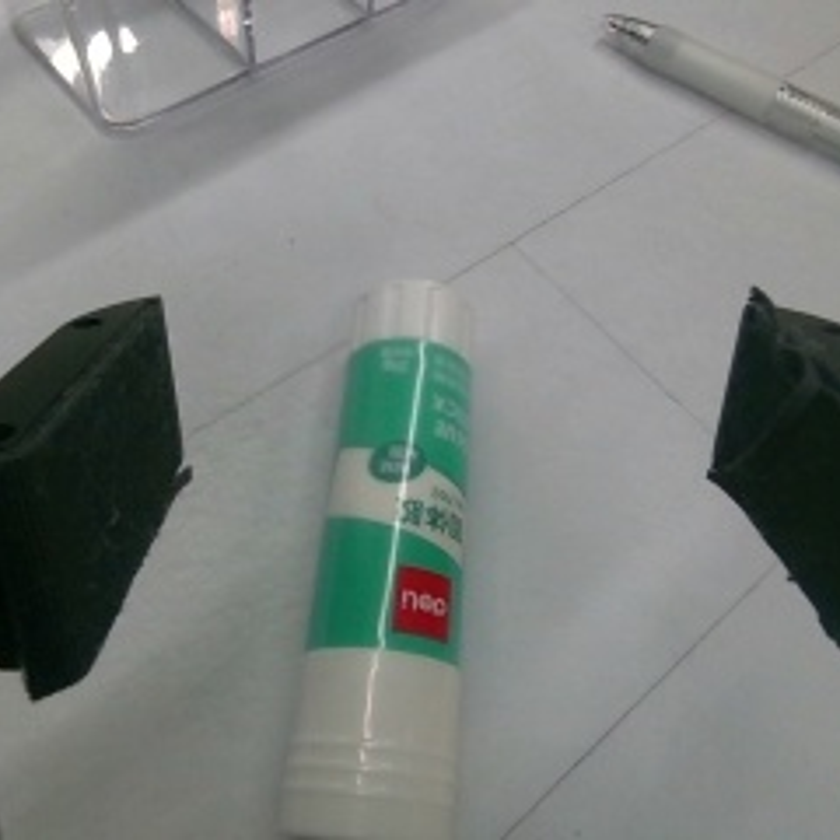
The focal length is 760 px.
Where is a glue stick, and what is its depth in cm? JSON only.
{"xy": [369, 764], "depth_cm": 10.8}
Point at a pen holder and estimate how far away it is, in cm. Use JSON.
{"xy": [138, 54], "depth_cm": 20.8}
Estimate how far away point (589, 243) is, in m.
0.188
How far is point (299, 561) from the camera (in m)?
0.144
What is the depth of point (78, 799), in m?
0.122
